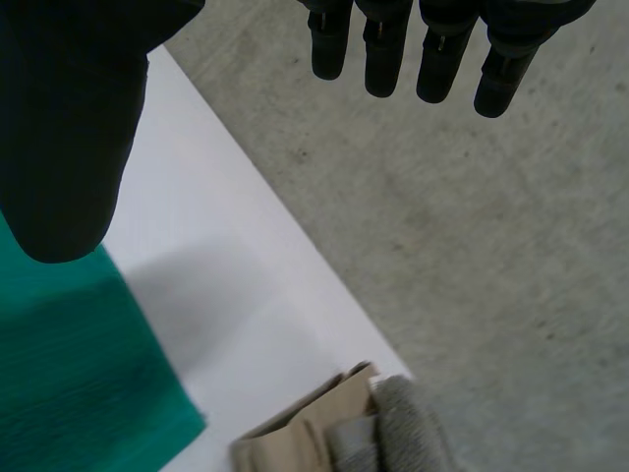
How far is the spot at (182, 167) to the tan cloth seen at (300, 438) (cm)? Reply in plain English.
From the spot at (182, 167) to the tan cloth seen at (300, 438) it is 32.3 centimetres.
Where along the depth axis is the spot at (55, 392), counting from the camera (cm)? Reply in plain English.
The spot at (55, 392) sits 21.5 centimetres from the camera.
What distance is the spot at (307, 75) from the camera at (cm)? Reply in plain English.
The spot at (307, 75) has a depth from the camera of 56.7 centimetres.
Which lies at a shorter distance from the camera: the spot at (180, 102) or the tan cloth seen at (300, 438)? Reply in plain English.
Between the spot at (180, 102) and the tan cloth seen at (300, 438), the lens is nearest to the tan cloth seen at (300, 438).
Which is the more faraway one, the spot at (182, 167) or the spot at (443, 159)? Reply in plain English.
Of the spot at (182, 167) and the spot at (443, 159), the one farther from the camera is the spot at (443, 159).
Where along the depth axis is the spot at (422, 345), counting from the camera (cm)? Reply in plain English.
The camera is separated from the spot at (422, 345) by 61.2 centimetres.
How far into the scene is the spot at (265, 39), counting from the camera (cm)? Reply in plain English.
The distance between the camera and the spot at (265, 39) comes out to 57.3 centimetres.
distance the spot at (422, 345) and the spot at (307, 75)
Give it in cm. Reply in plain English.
Between the spot at (422, 345) and the spot at (307, 75), the distance is 45.1 centimetres.
